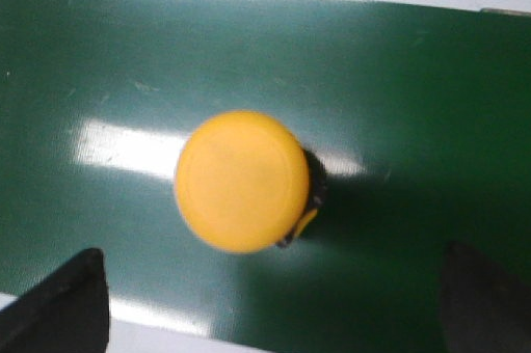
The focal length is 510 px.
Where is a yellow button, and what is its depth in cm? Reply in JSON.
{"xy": [241, 183], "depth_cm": 12.4}
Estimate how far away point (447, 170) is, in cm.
20.3
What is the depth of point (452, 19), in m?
0.21
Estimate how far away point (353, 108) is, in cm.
21.1
